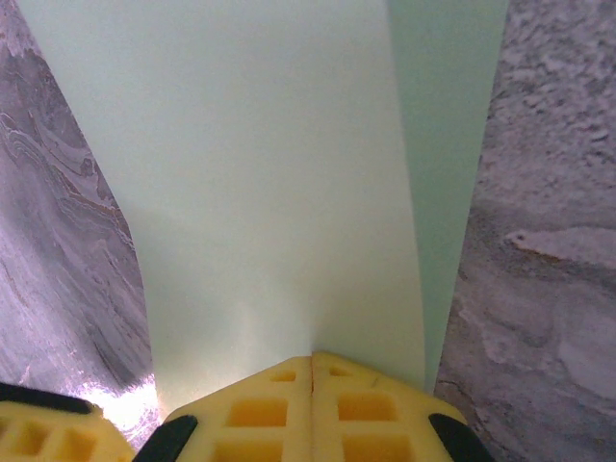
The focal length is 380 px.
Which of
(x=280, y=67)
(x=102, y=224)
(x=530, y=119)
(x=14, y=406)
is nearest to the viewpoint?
(x=530, y=119)

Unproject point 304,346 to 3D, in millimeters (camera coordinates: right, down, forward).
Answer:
(-1, 29, 94)

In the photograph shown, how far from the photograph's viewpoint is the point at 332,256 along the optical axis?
0.082 metres

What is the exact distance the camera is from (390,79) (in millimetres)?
66

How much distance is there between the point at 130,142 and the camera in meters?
0.116

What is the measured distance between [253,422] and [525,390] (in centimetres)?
5.0

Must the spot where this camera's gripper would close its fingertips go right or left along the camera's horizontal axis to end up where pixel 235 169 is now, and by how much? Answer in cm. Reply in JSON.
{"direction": "left", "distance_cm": 1.9}

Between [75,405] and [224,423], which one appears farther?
[75,405]

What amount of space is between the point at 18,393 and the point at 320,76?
134 mm

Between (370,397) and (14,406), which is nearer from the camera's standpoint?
(370,397)

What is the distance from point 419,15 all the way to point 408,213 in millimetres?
33

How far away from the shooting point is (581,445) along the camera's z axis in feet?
0.208

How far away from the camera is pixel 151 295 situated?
131 mm

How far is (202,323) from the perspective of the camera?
4.61 inches

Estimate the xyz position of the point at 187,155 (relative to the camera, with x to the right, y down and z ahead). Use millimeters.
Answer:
(-33, -20, 101)

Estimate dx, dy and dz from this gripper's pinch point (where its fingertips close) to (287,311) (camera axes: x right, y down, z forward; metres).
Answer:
(-0.007, -0.015, 0.001)

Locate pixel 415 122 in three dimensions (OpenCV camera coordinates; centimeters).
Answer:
(1.9, -1.9, 6.5)

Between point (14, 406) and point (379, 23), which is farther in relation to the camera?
point (14, 406)

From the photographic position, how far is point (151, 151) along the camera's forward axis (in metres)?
0.111

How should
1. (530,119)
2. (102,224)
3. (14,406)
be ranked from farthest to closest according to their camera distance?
1. (102,224)
2. (14,406)
3. (530,119)

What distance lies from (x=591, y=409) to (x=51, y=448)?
0.448 feet

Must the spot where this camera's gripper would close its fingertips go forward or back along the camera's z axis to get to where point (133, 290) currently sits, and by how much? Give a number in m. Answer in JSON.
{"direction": "forward", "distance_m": 0.045}

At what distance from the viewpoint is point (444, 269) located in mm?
69

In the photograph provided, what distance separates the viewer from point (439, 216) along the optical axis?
0.222 feet

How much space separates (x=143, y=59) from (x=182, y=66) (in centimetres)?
1.7

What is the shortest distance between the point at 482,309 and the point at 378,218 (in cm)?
2.5

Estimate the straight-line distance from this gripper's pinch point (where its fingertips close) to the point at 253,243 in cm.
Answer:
3.6
